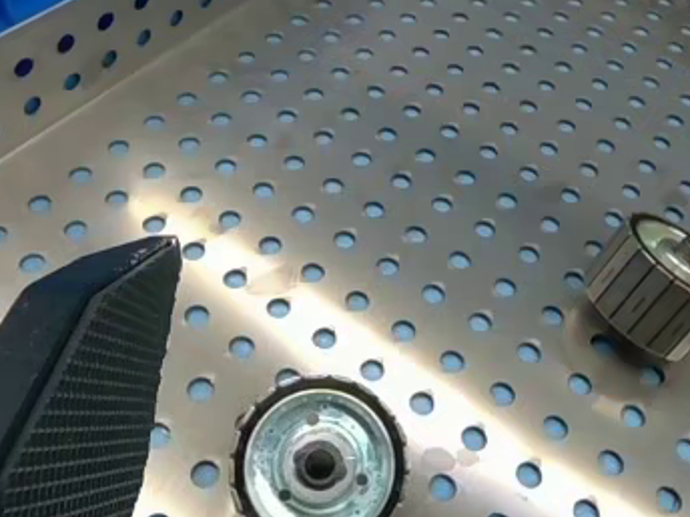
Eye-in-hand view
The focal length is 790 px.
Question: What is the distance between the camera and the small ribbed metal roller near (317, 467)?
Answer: 18.5 centimeters

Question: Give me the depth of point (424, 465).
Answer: 20.9 centimeters

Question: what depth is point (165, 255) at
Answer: 9.8 centimeters

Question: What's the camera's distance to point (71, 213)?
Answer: 24.2 centimeters

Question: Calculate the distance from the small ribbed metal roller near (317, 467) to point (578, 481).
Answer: 7.3 centimeters

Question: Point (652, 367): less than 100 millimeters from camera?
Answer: no

